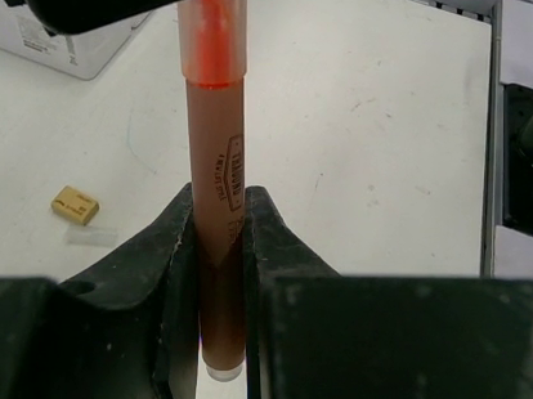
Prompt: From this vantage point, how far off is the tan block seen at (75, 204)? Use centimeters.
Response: 42 cm

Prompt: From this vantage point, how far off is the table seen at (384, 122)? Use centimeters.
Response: 54 cm

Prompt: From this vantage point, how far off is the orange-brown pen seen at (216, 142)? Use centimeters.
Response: 10 cm

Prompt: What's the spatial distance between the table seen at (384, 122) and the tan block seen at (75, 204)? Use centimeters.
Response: 32 cm

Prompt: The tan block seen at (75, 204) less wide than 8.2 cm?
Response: yes

